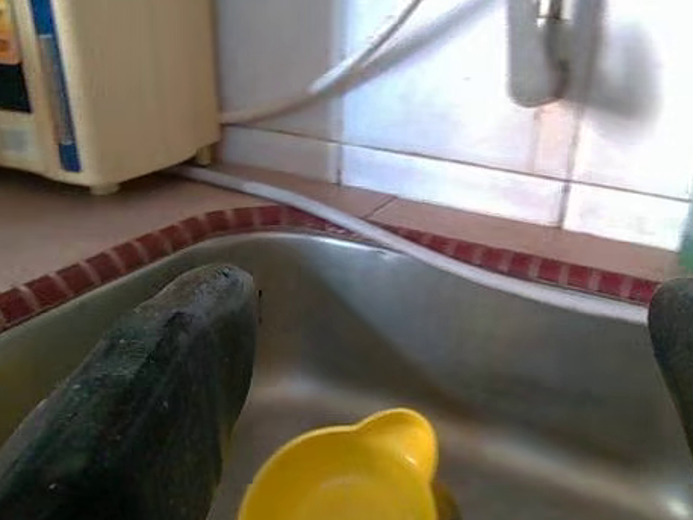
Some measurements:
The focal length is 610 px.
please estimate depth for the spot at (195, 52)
The spot at (195, 52) is at a depth of 19.4 inches.
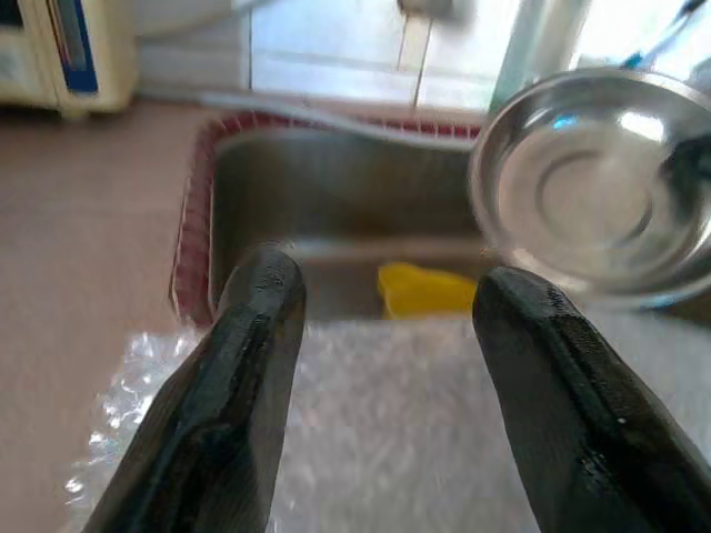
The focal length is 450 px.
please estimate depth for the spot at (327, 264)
The spot at (327, 264) is at a depth of 18.4 inches.
